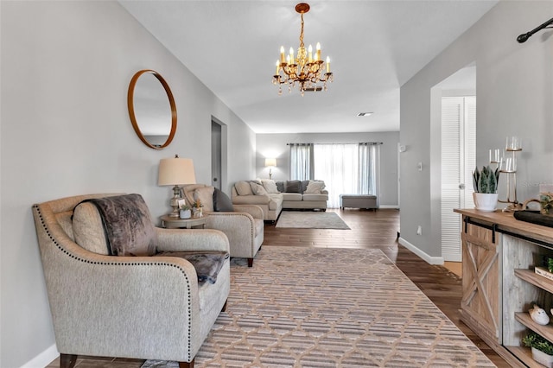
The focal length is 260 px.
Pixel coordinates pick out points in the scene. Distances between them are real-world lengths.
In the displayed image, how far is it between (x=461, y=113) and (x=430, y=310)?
2479 mm

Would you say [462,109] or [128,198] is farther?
[462,109]

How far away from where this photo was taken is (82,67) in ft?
5.91

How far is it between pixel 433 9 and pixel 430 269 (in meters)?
2.66

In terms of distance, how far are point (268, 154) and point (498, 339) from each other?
7.74 meters

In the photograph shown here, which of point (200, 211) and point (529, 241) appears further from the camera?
point (200, 211)

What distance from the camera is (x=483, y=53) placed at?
2.32 meters

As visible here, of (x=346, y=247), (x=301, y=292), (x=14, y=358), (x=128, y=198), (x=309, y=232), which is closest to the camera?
(x=14, y=358)

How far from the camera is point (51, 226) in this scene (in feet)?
4.64

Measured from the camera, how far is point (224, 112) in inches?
202

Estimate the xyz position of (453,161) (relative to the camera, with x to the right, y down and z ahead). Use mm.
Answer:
(2235, -279, 3295)

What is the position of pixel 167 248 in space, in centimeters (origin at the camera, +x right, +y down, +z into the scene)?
(-87, 51, 206)

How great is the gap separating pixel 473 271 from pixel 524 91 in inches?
52.8

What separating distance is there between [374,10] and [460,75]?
1344 millimetres

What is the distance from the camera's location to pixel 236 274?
288 cm

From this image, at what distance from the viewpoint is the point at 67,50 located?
5.53 feet

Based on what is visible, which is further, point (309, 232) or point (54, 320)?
point (309, 232)

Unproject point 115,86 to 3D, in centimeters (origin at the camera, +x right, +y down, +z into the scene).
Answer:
(-132, -80, 213)

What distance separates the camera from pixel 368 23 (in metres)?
2.44

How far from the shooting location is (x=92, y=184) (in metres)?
1.89

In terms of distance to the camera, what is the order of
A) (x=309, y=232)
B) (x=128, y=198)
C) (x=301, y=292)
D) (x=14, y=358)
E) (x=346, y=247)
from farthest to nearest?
(x=309, y=232), (x=346, y=247), (x=301, y=292), (x=128, y=198), (x=14, y=358)

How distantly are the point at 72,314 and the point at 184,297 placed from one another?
0.64 m

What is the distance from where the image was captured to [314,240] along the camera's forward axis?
4375mm
